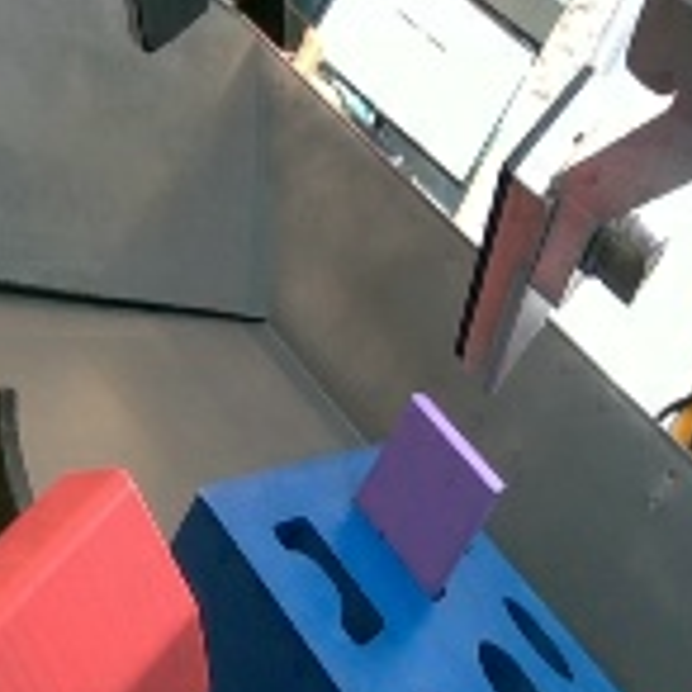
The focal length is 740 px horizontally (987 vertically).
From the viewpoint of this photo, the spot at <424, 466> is 36.4 cm away.
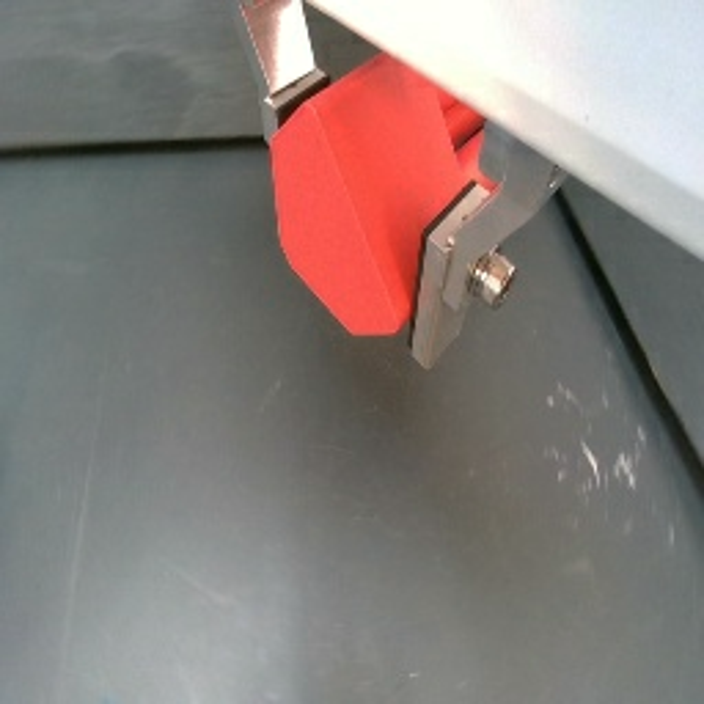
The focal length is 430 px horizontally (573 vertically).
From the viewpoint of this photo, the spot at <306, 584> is 15.5 cm away.
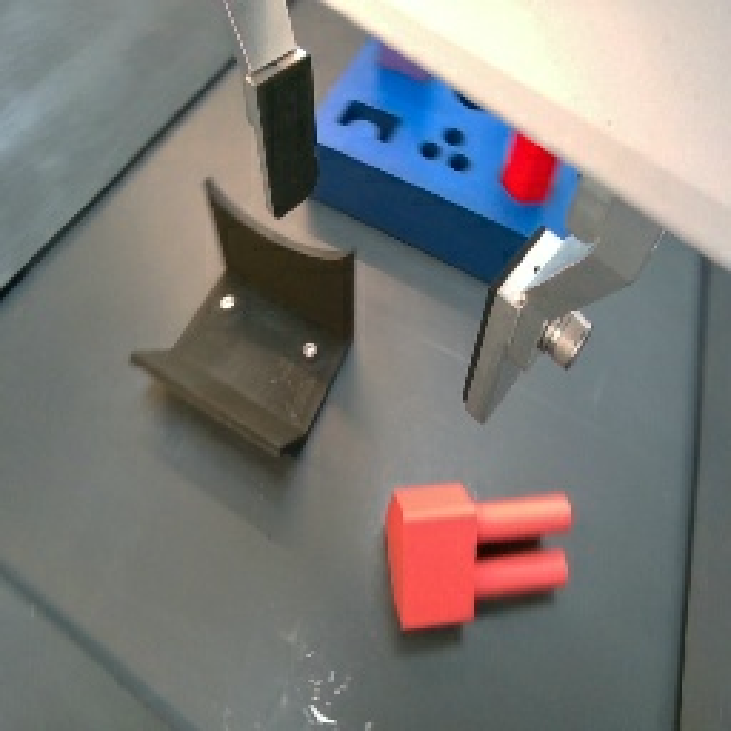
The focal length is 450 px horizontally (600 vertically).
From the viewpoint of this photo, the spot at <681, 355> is 35.0 cm away.
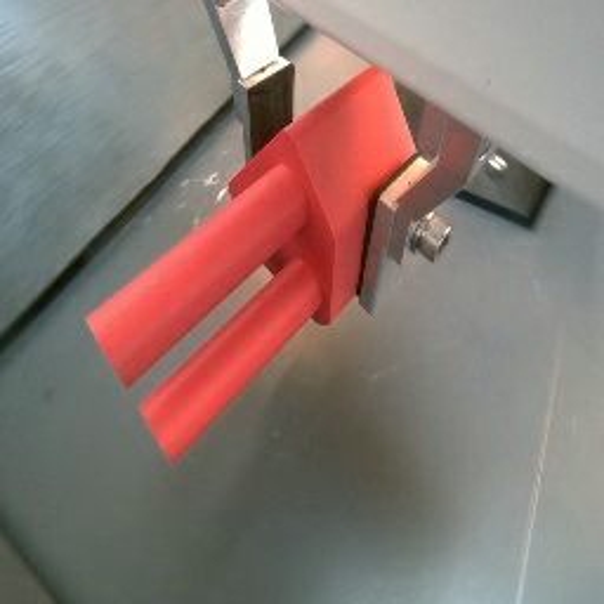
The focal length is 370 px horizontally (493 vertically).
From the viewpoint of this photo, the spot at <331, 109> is 11.7 cm away.
